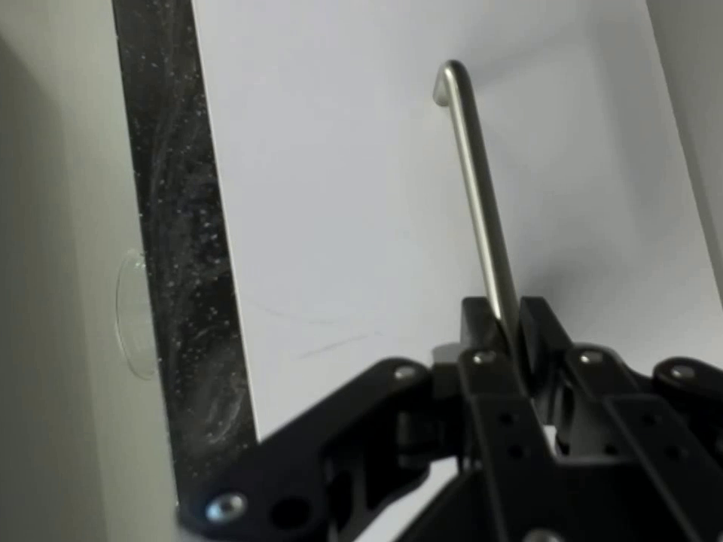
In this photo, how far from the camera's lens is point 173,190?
24.7 cm

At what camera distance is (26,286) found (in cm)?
86.4

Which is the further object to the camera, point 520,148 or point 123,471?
point 123,471

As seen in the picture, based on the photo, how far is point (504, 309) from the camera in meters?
0.153

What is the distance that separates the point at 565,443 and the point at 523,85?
12.0 cm

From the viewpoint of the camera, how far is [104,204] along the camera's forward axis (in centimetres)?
87.9

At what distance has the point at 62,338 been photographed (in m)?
0.849

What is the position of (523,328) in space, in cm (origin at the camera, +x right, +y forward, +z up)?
(4.6, 15.5, -1.7)

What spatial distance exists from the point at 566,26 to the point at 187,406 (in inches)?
8.09

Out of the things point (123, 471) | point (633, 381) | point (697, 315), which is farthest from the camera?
point (123, 471)

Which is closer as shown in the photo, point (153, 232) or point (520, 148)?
point (520, 148)

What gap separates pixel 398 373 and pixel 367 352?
60mm

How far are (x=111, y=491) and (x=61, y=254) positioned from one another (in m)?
0.355

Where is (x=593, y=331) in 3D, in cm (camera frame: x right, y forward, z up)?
(7.6, 17.5, -2.0)

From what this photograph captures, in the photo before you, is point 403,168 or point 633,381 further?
point 403,168

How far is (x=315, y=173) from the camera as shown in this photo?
18.5 centimetres

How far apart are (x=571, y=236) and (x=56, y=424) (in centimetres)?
85.6

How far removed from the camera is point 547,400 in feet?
0.448

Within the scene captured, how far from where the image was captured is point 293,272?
0.594 feet

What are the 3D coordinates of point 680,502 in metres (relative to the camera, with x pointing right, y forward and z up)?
(0.044, 0.073, -0.032)

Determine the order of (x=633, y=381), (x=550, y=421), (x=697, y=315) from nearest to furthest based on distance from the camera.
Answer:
1. (x=633, y=381)
2. (x=550, y=421)
3. (x=697, y=315)

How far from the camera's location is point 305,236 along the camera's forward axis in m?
0.182

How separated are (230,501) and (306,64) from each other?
0.148 meters
